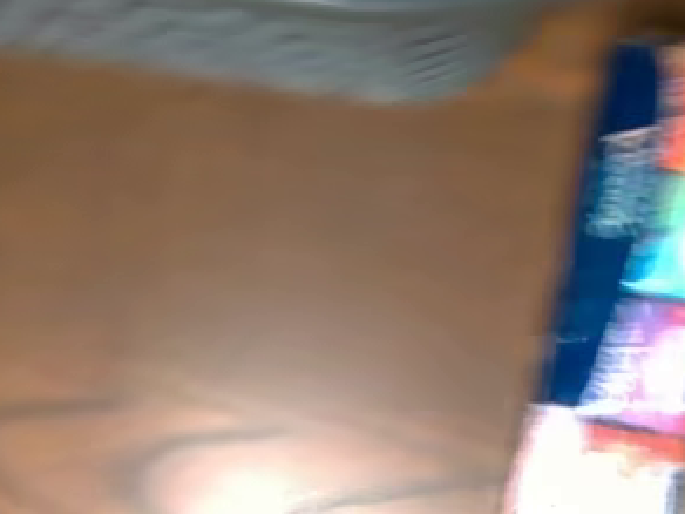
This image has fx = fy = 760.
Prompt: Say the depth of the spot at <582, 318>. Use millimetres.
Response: 307 mm.

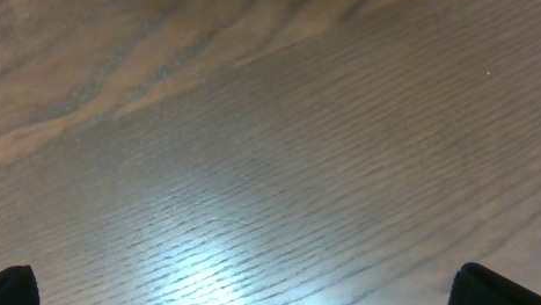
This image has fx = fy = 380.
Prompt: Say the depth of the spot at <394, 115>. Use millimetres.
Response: 225 mm.

